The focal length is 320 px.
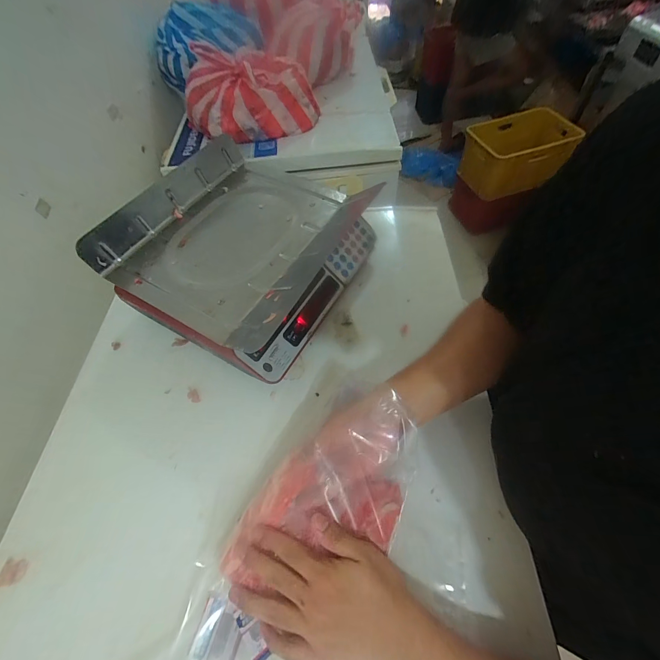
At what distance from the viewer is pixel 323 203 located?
21.81 inches

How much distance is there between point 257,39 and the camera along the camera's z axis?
0.96 meters

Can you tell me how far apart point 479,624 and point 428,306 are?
1.380ft

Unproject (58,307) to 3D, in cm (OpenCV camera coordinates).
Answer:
(-47.0, -3.8, 55.2)

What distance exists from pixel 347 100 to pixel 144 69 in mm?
625

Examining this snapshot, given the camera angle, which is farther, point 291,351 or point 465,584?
point 291,351

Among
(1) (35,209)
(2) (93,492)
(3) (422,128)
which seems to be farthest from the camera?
(3) (422,128)

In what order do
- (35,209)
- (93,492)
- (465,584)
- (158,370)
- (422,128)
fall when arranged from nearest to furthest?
1. (465,584)
2. (93,492)
3. (158,370)
4. (35,209)
5. (422,128)

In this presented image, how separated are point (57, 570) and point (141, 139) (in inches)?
38.77

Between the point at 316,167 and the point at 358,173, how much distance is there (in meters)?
0.11

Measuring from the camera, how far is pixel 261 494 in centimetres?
38.2

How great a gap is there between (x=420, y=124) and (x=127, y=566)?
284.2 centimetres

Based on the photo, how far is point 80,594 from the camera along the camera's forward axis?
36.8 centimetres

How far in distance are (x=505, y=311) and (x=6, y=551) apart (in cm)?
69.1

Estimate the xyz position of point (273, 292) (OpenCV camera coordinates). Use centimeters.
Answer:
(-7.9, -5.2, 44.5)

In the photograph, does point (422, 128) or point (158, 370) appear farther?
point (422, 128)

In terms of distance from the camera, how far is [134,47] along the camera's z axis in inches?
35.85

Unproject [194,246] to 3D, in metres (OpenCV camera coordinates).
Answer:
(-0.222, -0.136, 0.521)

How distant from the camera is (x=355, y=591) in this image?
297mm

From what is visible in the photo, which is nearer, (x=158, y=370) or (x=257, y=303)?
(x=257, y=303)

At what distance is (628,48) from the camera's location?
1199 mm

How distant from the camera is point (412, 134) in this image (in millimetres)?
2423

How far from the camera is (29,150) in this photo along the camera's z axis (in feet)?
2.77
